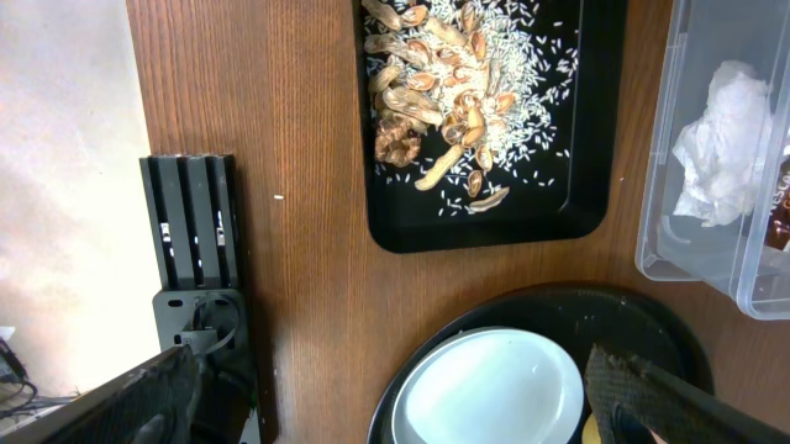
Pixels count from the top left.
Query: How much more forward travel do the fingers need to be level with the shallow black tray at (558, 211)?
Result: 247 millimetres
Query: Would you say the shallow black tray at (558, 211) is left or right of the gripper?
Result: right
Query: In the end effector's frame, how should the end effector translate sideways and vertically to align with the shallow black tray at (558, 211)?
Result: 142 millimetres to the right; 71 millimetres down
